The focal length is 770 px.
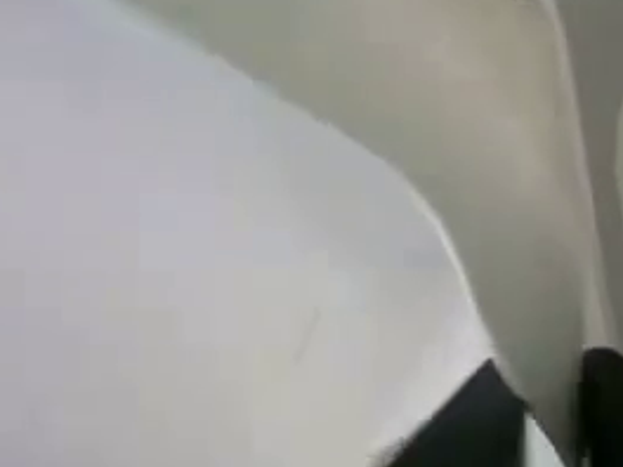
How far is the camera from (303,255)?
8.39 inches

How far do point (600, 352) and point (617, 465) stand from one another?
0.020 m

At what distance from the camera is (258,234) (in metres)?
0.218

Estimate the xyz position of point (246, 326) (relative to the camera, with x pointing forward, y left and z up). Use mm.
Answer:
(221, 17, -26)

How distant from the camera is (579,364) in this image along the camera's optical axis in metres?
0.100

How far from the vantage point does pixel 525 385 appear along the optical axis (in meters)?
0.090

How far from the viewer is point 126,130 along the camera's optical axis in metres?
0.219

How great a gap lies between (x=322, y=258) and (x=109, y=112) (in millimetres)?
67

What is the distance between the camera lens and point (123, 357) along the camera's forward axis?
230 mm

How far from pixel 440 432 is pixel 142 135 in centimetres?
15.9

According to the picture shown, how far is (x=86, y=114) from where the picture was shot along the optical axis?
0.219 metres

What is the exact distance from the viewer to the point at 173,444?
22.1 centimetres

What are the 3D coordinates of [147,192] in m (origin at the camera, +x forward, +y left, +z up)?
(0.225, 0.043, 0.011)

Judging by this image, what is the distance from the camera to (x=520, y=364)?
0.298 feet

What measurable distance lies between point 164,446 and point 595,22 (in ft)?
0.533

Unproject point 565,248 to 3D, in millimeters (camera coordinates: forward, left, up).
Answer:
(107, -37, -2)

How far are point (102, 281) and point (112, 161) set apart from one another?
1.35 inches
